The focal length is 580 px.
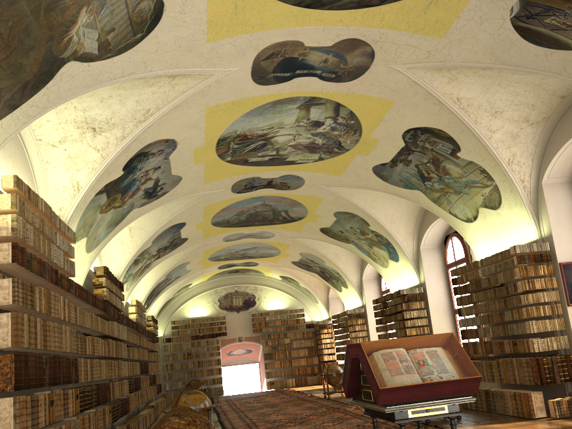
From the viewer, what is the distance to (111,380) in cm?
1897

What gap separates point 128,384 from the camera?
1859 cm

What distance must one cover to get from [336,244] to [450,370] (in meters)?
18.8

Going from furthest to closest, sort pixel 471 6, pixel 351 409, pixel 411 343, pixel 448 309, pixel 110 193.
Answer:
pixel 448 309, pixel 351 409, pixel 110 193, pixel 471 6, pixel 411 343

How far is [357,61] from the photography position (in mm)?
11622

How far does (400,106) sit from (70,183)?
289 inches

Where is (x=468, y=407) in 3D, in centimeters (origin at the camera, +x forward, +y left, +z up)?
(1521, -485, -512)

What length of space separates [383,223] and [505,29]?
11.3 m

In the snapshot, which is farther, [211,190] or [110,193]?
[211,190]

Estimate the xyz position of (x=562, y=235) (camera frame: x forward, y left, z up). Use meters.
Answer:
(13.42, -6.42, -0.50)

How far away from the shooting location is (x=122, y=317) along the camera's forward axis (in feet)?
60.6

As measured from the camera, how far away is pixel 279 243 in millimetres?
28290

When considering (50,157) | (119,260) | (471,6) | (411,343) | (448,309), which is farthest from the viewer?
(448,309)

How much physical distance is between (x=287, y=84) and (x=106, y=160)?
13.4ft

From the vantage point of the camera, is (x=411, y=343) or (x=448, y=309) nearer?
(x=411, y=343)

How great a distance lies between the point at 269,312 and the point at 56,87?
29589mm

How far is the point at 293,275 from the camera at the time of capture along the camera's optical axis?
116 ft

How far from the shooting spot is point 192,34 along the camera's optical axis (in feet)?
31.1

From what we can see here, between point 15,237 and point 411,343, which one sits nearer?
point 411,343

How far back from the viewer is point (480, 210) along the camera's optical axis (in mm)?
15555

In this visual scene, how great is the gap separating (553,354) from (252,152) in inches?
357

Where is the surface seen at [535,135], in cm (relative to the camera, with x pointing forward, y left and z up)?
(1328, -568, 179)

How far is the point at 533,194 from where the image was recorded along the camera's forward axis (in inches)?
546
